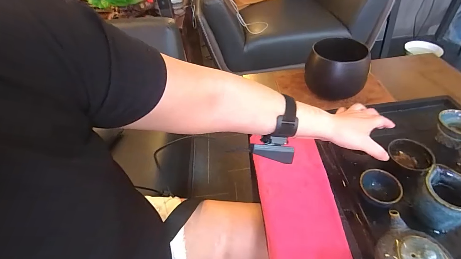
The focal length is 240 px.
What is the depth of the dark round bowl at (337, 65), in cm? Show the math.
Endpoints: (304, 68), (370, 68)
True size: about 16.4 cm
Apparent size = 370 - 304 = 66 px
Distance = focal length * true size / apparent size = 240 * 16.4 / 66 = 59.6 cm
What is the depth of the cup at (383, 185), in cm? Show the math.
Endpoints: (360, 187), (402, 188)
True size: about 7.3 cm
Apparent size = sqrt((402 - 360)^2 + (188 - 187)^2) = 42 px
Distance = focal length * true size / apparent size = 240 * 7.3 / 42 = 41.7 cm
